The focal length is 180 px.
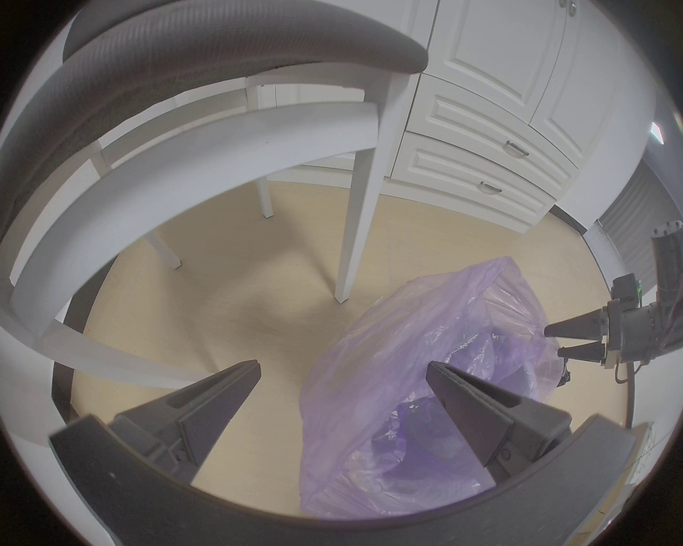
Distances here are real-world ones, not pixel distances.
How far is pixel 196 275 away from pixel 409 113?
0.764 m

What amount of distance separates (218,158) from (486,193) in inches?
33.93

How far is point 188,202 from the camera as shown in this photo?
0.077m

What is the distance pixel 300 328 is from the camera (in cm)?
39.2

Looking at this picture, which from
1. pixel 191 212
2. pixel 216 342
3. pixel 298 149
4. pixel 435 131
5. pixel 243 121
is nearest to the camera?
pixel 243 121

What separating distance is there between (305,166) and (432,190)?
0.496 meters

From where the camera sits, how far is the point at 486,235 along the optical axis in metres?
0.650

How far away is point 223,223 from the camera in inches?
21.16

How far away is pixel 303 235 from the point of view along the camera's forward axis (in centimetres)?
53.7

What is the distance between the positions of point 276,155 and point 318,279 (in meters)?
0.377

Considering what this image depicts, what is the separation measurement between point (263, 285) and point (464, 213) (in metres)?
0.835

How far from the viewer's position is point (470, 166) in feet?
1.679

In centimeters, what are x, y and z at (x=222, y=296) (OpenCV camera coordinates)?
(-29.5, 5.6, 41.0)

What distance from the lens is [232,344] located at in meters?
0.354

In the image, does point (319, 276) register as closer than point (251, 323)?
No

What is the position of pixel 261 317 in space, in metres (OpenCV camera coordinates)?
(-0.183, 0.100, 0.396)

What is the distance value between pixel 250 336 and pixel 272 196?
496mm

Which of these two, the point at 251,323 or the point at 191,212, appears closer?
the point at 251,323

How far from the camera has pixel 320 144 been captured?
110 millimetres

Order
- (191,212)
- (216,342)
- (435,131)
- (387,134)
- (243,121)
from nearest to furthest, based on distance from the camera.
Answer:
(243,121) < (387,134) < (216,342) < (435,131) < (191,212)

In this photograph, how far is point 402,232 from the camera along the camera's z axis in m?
0.588

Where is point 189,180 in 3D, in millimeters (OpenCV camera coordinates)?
(-77, -47, 71)

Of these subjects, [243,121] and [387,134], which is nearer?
[243,121]
